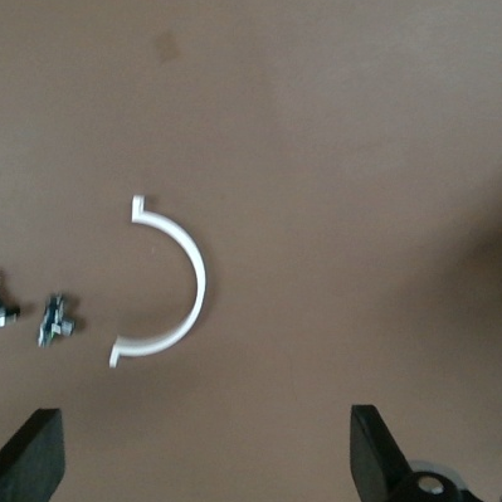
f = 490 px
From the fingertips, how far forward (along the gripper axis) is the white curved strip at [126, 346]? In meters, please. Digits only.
0.386

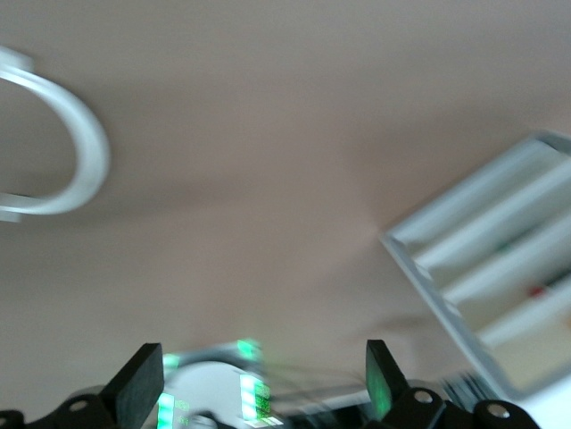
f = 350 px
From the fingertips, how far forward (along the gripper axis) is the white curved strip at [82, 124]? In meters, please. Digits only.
0.237

